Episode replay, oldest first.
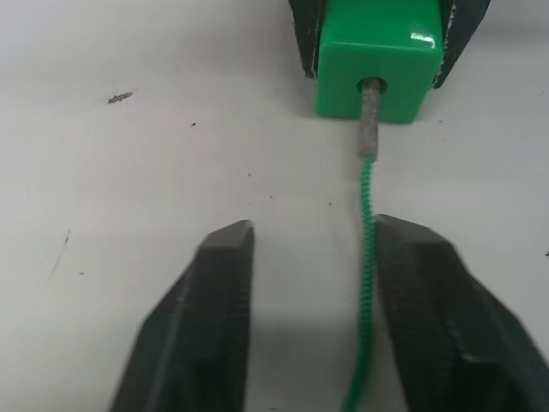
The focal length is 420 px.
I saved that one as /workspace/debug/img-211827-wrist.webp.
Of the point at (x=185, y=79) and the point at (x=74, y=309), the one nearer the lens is the point at (x=74, y=309).
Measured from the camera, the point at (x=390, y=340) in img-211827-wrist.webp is 3.4 inches away.
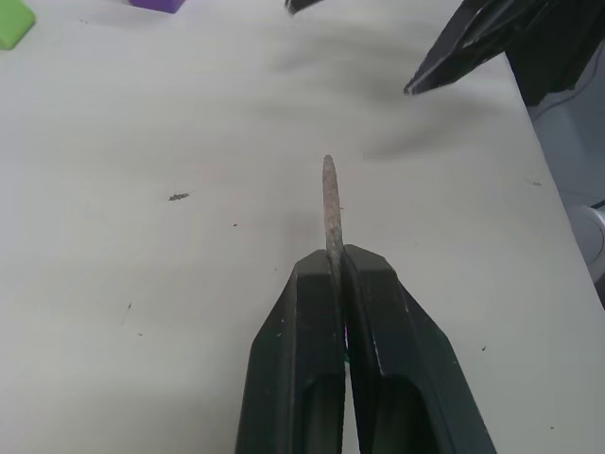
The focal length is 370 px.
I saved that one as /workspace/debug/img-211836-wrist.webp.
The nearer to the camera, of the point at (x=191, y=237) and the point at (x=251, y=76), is the point at (x=191, y=237).
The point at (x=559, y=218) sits 6.2 inches from the camera.
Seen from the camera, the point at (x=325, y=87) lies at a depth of 7.3 inches.
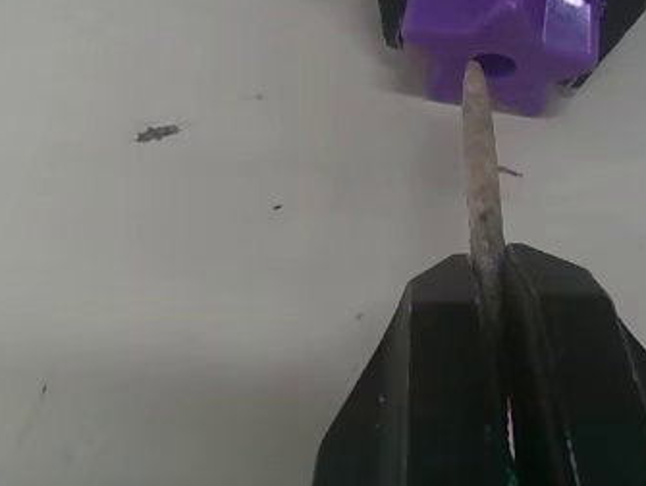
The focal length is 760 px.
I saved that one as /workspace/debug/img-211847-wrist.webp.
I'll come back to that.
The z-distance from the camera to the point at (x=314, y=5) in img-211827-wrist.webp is 3.6 inches.
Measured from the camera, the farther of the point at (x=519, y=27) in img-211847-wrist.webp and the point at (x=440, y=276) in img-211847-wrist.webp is the point at (x=519, y=27) in img-211847-wrist.webp.
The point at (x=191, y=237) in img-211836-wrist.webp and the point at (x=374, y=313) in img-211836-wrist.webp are 3.3 inches apart.
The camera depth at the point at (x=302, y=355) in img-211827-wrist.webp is 3.5 inches.
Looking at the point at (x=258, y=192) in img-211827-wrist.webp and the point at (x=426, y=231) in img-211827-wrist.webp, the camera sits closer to the point at (x=426, y=231) in img-211827-wrist.webp.
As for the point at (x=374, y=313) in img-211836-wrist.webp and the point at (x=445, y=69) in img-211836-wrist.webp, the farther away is the point at (x=445, y=69) in img-211836-wrist.webp.
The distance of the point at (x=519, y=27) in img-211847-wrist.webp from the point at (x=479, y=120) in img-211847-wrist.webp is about 0.6 inches.
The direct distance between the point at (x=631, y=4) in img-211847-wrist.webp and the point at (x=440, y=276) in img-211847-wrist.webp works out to 2.6 inches.
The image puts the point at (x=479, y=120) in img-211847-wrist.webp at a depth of 4.6 inches.
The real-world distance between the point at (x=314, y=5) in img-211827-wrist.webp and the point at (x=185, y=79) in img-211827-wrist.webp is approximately 1.9 inches.
